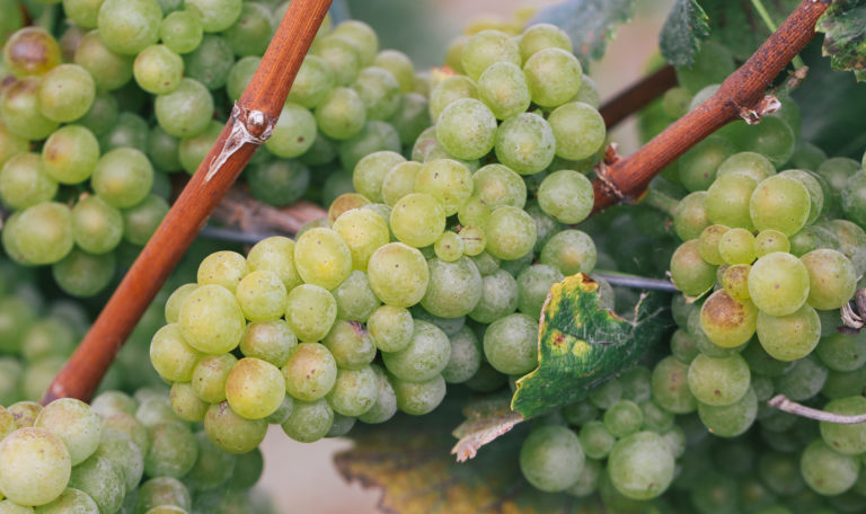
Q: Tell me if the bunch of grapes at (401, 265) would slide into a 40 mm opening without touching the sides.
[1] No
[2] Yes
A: [1] No
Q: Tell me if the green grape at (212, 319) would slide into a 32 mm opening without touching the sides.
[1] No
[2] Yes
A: [2] Yes
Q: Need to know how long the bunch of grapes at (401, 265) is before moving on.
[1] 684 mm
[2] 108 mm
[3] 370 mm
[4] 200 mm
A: [2] 108 mm
